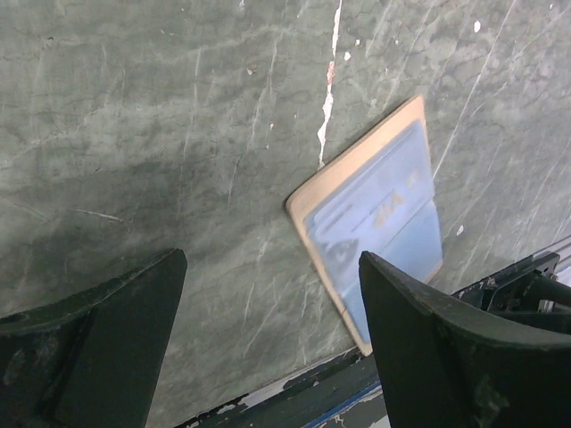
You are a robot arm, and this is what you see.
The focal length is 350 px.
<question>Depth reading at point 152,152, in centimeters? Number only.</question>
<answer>13.1</answer>
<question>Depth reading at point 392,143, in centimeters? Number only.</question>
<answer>20.7</answer>
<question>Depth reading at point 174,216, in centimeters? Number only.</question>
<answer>14.6</answer>
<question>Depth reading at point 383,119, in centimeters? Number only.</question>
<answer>19.8</answer>
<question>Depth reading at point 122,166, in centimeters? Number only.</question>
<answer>12.7</answer>
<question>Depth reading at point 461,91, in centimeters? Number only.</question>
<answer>23.2</answer>
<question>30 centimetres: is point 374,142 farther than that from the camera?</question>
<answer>no</answer>
